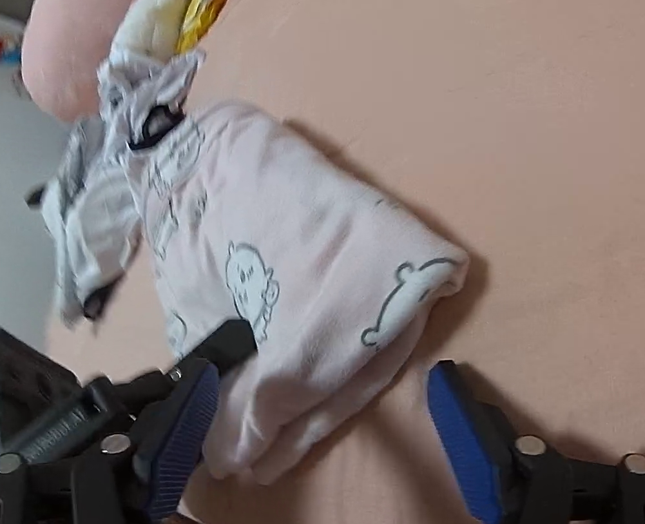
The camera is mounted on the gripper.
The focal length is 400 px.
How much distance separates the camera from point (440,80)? About 15.8 centimeters.
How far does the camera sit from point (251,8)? About 36.8 centimeters.
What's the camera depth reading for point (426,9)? About 17.3 centimeters.
